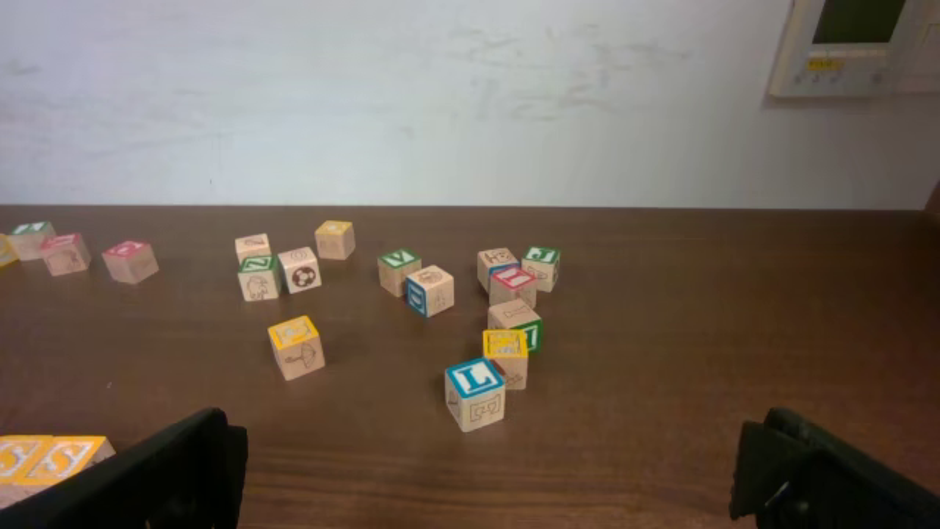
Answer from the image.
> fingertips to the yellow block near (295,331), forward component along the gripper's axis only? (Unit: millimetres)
~223 mm.
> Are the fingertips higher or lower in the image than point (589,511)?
Higher.
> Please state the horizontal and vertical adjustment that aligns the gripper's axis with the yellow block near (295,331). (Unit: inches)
Left 4.9 in, down 4.7 in.
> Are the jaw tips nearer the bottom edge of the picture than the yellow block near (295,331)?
Yes.
